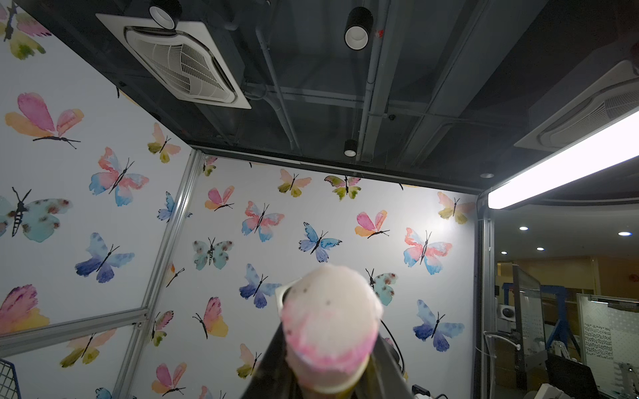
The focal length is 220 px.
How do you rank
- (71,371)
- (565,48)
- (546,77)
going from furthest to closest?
1. (546,77)
2. (565,48)
3. (71,371)

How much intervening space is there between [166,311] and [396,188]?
862 millimetres

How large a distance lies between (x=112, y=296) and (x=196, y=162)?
458 mm

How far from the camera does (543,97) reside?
2.30 meters

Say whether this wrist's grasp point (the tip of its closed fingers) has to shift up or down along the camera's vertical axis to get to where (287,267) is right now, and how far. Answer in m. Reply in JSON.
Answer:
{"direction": "down", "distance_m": 0.148}

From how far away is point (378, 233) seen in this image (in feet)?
2.44

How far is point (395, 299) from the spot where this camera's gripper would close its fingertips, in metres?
0.68

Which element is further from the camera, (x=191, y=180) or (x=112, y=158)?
(x=191, y=180)

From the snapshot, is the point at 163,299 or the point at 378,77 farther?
the point at 378,77

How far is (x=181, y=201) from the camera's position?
803mm

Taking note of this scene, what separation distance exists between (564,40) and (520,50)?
0.28 m

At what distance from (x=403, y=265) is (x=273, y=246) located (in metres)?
0.43

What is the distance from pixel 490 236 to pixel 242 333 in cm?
82.7

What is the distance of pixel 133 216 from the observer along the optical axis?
0.66 meters

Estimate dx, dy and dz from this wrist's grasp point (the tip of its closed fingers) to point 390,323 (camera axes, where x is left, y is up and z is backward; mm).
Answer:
(-207, -291, -585)

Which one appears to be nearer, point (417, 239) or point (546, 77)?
point (417, 239)

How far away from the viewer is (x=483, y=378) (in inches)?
23.85

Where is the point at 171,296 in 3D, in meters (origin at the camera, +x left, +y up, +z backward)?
(0.505, -0.293, -0.749)

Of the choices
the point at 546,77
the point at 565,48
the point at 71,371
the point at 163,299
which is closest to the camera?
the point at 71,371

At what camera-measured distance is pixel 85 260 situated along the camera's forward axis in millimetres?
553

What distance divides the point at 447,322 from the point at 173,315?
0.86 meters

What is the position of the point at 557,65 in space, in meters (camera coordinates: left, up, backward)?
(-2.160, 1.196, -2.051)

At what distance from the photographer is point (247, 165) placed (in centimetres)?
83.8

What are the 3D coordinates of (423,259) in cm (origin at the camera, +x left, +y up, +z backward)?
(-32.3, -16.9, -71.5)

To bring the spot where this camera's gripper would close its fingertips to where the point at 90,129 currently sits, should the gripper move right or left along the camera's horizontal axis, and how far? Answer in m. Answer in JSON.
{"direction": "left", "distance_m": 0.543}

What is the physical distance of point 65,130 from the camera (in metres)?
0.48

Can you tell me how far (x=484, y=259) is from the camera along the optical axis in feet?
2.22
